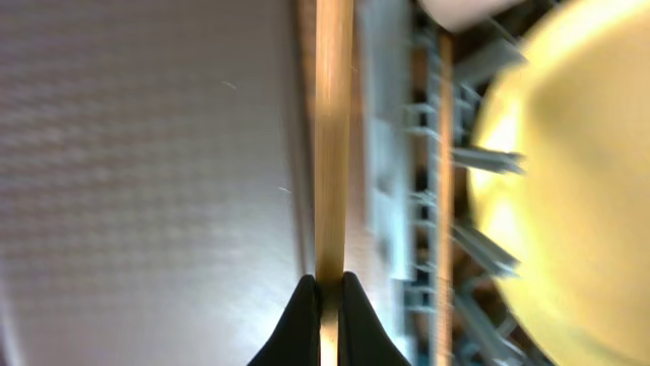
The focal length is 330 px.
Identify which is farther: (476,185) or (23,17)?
(23,17)

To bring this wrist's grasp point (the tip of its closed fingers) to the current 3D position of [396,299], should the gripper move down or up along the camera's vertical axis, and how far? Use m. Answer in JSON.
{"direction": "down", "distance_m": 0.055}

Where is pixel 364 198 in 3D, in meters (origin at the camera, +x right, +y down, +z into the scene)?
(0.032, 0.013, 0.255)

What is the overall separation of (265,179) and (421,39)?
0.15m

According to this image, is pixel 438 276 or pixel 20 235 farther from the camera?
pixel 20 235

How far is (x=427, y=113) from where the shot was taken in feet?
0.75

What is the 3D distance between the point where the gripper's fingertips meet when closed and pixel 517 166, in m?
0.12

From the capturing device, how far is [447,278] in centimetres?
24.2

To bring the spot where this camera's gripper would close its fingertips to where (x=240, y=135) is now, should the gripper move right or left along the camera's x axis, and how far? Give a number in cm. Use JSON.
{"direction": "left", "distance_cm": 6.3}

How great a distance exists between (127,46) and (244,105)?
0.10 m

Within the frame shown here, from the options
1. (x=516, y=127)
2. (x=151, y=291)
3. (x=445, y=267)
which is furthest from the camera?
(x=151, y=291)

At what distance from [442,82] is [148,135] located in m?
0.22

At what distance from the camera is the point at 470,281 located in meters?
0.25

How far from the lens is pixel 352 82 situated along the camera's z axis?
0.24 metres

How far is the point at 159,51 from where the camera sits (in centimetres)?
24.7

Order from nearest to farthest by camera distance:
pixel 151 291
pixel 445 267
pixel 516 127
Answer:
pixel 516 127, pixel 445 267, pixel 151 291

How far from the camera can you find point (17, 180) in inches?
10.65

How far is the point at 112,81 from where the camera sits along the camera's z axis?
0.25 metres

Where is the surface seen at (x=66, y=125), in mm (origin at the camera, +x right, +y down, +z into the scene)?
(-204, -45, 261)

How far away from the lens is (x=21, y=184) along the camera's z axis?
0.888 ft

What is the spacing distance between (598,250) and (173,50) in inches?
12.10

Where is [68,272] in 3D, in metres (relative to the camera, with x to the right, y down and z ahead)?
(-0.217, 0.078, 0.280)

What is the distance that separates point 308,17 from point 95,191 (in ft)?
0.71

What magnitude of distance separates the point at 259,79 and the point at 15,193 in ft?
0.75

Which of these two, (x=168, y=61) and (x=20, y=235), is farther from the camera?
(x=20, y=235)

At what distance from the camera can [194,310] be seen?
10.85 inches

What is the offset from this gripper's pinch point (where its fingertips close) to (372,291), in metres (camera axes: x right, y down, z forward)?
(0.041, 0.053, 0.171)
